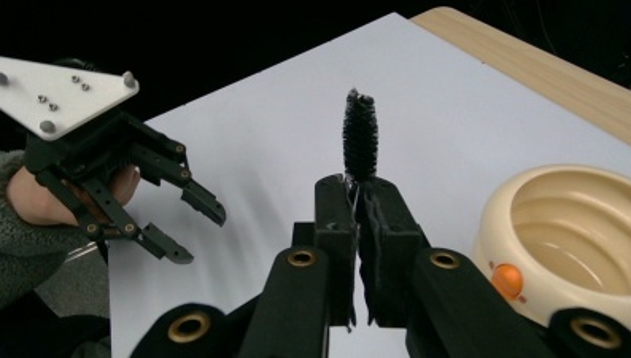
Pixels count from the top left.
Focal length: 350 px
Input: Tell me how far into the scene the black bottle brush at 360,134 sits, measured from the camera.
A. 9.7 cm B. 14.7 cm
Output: A.
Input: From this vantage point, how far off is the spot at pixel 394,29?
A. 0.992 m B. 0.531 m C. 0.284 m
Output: B.
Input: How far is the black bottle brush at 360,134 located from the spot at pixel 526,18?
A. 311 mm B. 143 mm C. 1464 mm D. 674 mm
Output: C.
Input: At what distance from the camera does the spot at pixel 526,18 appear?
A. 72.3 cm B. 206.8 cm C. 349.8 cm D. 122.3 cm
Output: D.
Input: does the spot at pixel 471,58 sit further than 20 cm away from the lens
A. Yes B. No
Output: A.
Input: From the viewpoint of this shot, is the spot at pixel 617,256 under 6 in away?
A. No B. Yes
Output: A.
